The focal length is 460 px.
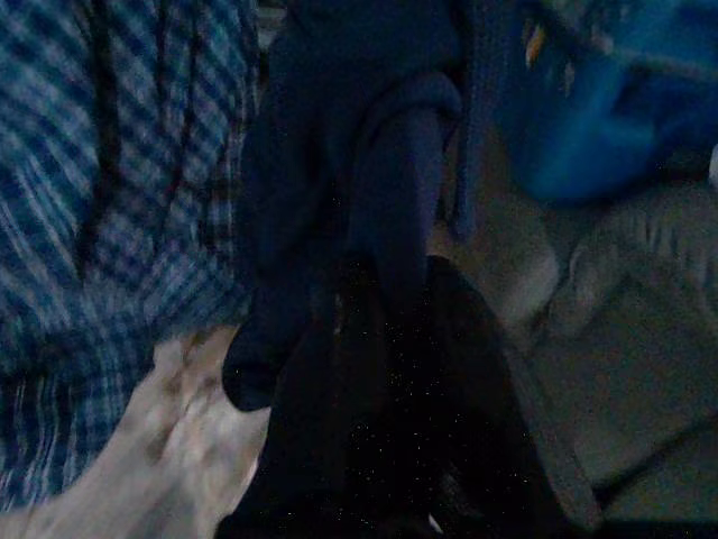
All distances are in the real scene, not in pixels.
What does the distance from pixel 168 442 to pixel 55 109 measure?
2.297 ft

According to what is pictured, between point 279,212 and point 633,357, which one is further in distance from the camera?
point 633,357

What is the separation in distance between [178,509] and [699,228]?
0.79 m

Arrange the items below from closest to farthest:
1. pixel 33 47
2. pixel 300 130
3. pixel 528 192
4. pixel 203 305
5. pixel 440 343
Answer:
pixel 440 343
pixel 300 130
pixel 33 47
pixel 203 305
pixel 528 192

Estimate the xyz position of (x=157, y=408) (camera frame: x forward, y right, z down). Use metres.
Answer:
(0.817, -0.370, 0.260)

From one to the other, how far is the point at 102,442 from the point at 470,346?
39.2cm

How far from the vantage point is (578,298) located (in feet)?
1.75

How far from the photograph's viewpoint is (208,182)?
0.37 m

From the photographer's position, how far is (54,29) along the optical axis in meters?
0.21

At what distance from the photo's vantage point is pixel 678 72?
17.10 inches

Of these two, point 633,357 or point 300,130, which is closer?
point 300,130

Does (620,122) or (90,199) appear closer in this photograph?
(90,199)

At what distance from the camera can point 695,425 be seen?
40.4 cm

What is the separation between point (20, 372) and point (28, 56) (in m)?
0.22

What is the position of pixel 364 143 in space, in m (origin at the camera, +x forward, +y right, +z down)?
(0.090, 0.000, -0.024)

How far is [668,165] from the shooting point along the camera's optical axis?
50.0 cm

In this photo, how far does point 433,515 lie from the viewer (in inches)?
2.43

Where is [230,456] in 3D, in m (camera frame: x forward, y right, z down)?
(0.772, -0.225, 0.328)

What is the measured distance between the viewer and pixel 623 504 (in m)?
0.49

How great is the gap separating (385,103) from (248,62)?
0.30 metres

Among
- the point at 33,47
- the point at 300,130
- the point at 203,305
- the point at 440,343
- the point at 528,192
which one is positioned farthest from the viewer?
the point at 528,192

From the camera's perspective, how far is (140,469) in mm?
745

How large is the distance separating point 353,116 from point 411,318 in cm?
4.5
